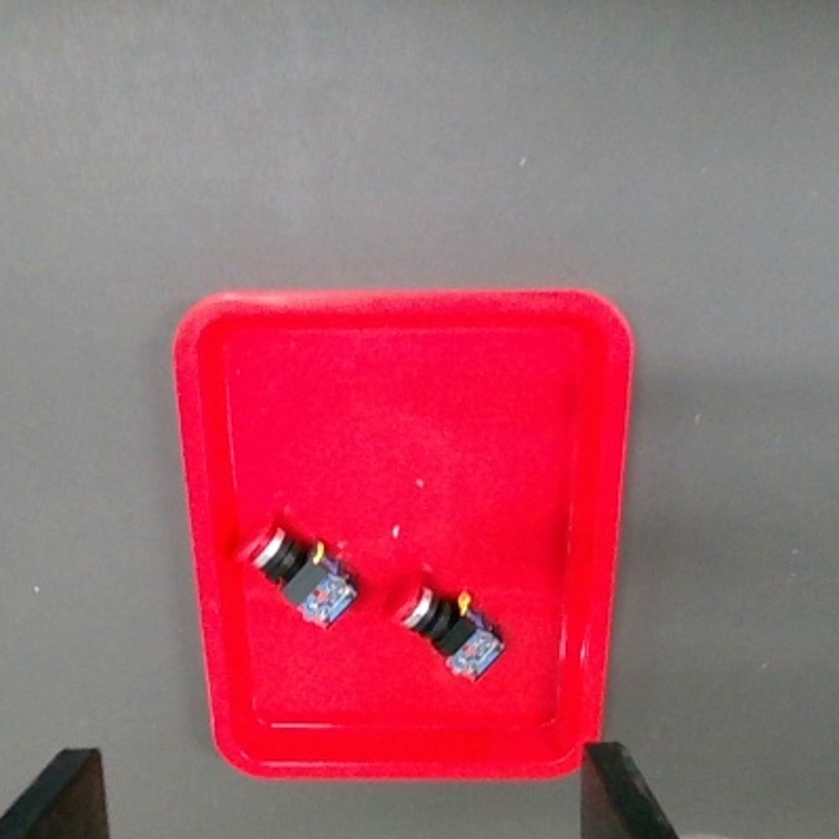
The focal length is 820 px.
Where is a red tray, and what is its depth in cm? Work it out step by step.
Position in the image: (436, 434)
Endpoints: (194, 534), (617, 534)
Span in the image = 617 − 194 = 423 px
True span ≈ 26.7 cm
Distance from the camera = focal length × true span ÷ span in the image = 820 × 26.7 ÷ 423 = 51.8 cm
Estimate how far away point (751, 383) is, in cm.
50.1
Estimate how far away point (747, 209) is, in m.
0.467
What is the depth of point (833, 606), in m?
0.550
